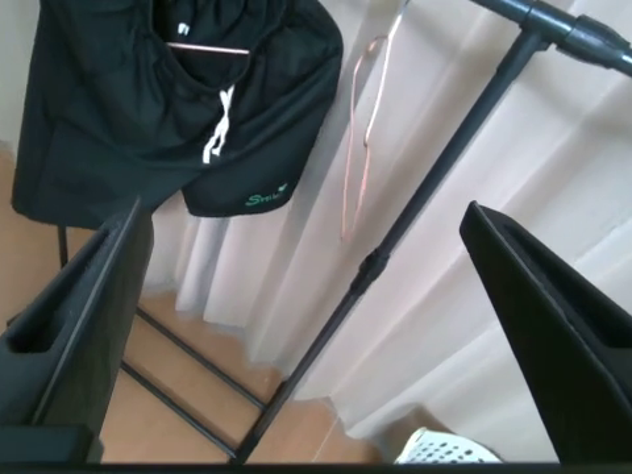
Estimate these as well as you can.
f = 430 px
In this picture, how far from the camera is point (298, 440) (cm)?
127.5 centimetres
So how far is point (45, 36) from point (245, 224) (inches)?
23.2 inches
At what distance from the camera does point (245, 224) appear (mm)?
1035 millimetres
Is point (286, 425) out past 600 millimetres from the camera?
Yes
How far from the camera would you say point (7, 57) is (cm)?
120.1 centimetres
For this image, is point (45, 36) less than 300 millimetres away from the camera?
No
